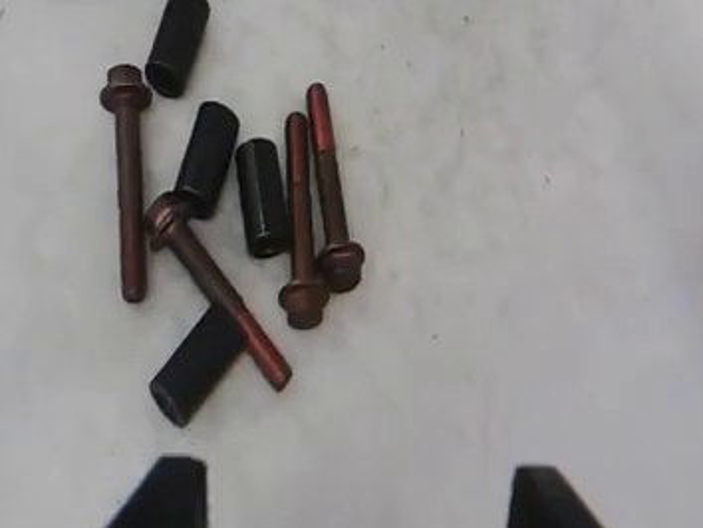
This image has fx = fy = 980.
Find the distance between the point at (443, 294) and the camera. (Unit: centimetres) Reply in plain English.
The camera is 33.7 cm from the point at (443, 294).
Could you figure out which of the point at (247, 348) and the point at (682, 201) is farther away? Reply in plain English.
That would be the point at (682, 201).
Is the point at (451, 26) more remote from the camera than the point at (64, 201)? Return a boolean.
true
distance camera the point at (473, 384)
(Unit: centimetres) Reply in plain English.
Estimated at 32.6 cm.
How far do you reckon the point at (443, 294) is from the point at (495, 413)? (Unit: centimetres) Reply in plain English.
My estimate is 4.4 cm.
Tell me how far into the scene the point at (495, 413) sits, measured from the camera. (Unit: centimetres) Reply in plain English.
The camera is 32.3 cm from the point at (495, 413).
